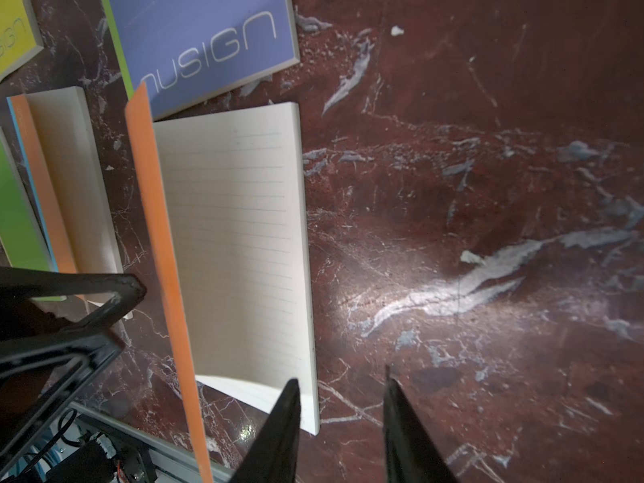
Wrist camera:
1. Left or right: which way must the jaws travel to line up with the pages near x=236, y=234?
Left.
